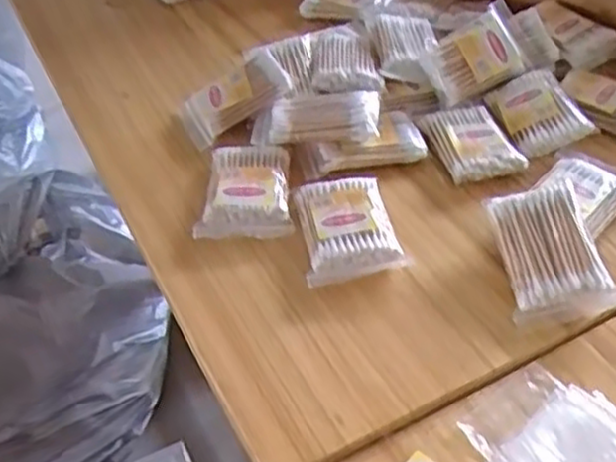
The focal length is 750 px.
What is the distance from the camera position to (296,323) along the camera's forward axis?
17.85 inches

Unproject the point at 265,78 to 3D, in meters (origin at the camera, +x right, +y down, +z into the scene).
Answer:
(-0.034, -0.121, 0.596)

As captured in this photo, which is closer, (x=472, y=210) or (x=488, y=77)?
(x=472, y=210)

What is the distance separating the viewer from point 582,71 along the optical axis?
60.3cm

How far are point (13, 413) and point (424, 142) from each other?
61.6 cm

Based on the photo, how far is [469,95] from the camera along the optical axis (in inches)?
23.36

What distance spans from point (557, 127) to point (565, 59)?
0.300ft

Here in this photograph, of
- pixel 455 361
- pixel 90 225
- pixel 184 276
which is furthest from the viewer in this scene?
pixel 90 225

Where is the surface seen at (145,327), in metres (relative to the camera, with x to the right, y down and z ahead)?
(-0.217, 0.129, 1.012)

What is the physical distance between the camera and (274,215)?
1.681ft

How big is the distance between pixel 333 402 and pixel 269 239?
0.441ft

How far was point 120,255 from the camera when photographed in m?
1.109

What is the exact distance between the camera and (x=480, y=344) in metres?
0.431

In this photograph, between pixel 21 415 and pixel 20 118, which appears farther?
pixel 20 118

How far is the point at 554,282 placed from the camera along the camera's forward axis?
1.437 feet

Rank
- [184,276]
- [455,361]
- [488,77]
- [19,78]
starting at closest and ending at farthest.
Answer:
[455,361] < [184,276] < [488,77] < [19,78]

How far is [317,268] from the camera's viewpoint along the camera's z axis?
1.538ft

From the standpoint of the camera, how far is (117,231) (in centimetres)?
109.3

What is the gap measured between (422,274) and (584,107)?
21.6 centimetres

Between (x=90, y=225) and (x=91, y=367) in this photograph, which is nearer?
(x=91, y=367)

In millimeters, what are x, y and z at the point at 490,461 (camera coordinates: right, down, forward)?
(93, 117, 377)

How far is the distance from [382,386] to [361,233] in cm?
10.7

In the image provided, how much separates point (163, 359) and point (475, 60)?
0.624 m
